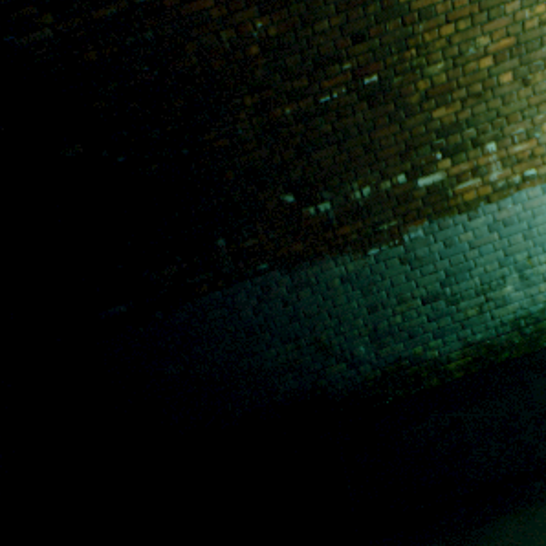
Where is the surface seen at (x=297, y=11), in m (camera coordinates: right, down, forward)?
(0.27, -2.13, 5.36)

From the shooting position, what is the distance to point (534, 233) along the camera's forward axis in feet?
18.8

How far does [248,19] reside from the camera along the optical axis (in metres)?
5.35

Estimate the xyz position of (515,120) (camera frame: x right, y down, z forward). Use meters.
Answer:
(2.40, -1.45, 5.73)

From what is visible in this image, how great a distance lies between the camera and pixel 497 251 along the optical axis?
5.76 m

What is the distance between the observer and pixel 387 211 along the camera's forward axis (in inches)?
231

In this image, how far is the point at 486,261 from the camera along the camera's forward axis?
5771mm

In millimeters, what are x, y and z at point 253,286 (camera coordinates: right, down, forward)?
(-143, 184, 6015)

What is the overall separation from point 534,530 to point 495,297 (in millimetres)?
2720

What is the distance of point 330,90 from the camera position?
572cm

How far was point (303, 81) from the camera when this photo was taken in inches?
223

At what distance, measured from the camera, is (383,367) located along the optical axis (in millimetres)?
5849

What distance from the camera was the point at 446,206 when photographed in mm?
5824
